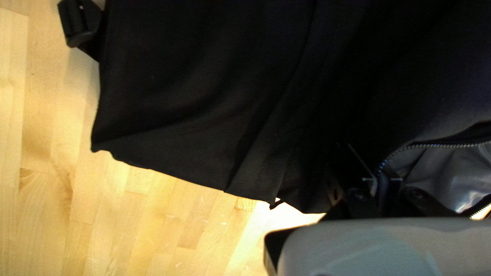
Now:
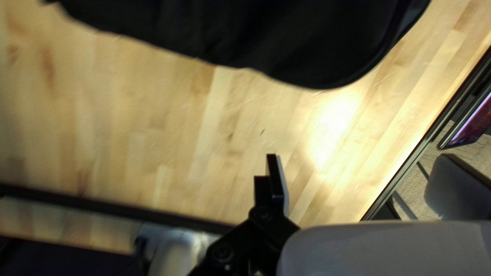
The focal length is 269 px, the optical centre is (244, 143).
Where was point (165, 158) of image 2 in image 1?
out of view
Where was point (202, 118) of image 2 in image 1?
[239, 237]
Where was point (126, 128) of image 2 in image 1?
[149, 249]
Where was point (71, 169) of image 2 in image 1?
out of view
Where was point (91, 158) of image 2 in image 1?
out of view
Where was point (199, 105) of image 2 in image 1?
[238, 224]
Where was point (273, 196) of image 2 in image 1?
on the gripper
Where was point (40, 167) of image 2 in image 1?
out of view
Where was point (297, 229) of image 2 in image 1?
on the gripper
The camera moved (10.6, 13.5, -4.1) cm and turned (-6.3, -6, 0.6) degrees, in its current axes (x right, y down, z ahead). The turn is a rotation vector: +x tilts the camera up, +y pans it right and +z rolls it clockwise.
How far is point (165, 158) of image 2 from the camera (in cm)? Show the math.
In image 1: out of view, so can't triangulate
Depth ≈ 48.7 cm
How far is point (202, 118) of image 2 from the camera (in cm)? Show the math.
In image 1: (239, 237)
Lens distortion: small
Without the rotation = (239, 237) rotated by (6.3, 6, -0.6) degrees = (268, 205)
Shift in y = 205 - 118 = 87 px
Pixels from centre = 205 - 143 = 62 px
Depth = (focal length × move down - pixels from centre × move ahead) / shift = (269 × 13.5 - 62 × (-4.1)) / 87 = (3631.5 - (-254.2)) / 87 = 3885.7 / 87 = 44.7 cm
